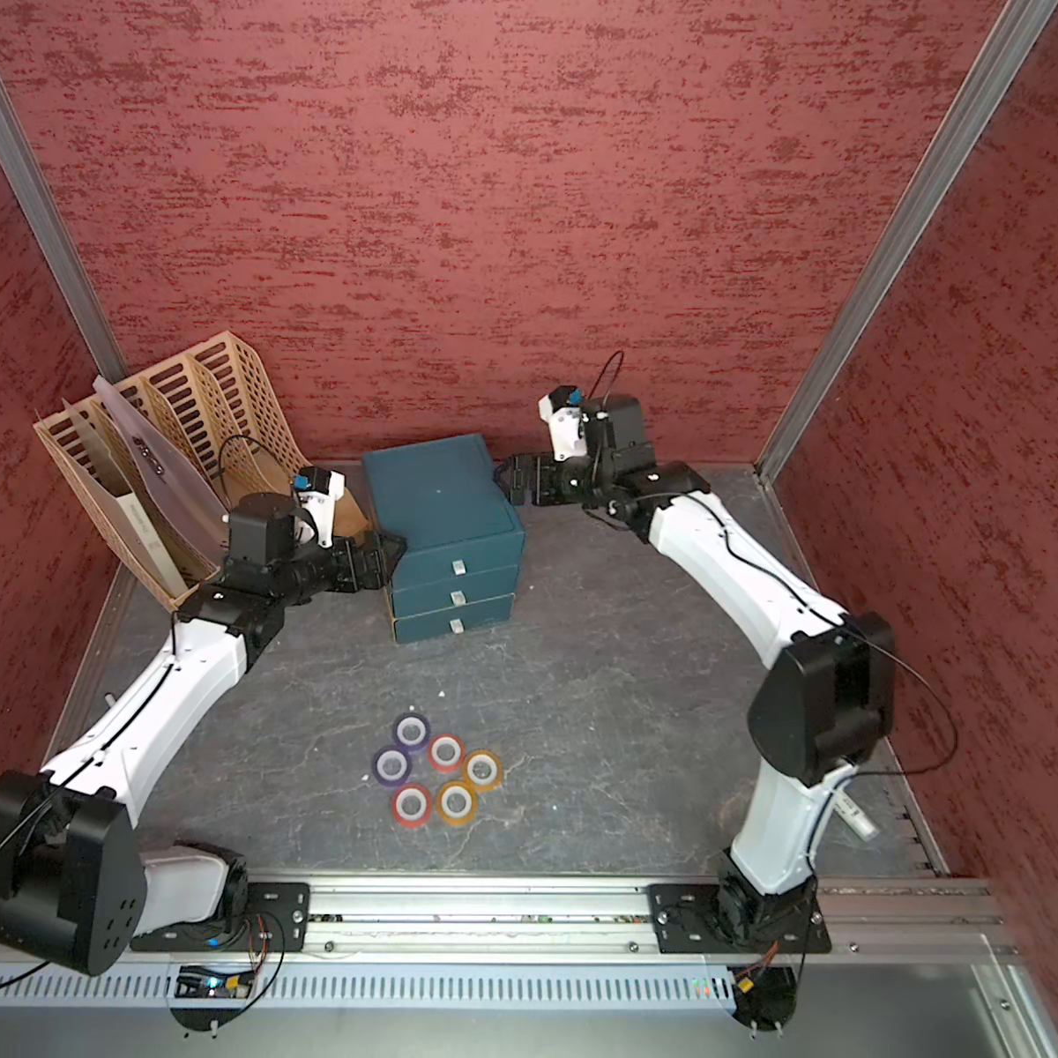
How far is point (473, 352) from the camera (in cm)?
107.5
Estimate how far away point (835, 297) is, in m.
1.002
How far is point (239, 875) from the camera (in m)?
0.675
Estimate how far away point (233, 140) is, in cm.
82.4
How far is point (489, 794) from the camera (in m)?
0.854
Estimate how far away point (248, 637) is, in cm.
58.6
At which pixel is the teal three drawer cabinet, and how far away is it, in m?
(456, 570), 0.850 m
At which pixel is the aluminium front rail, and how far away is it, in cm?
(433, 923), 76.8 cm
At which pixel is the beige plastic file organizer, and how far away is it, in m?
(161, 466), 1.071 m
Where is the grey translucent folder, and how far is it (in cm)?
(198, 513), 114.8 cm
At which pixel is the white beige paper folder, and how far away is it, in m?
(119, 486), 0.786 m
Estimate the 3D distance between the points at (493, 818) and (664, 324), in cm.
79.3
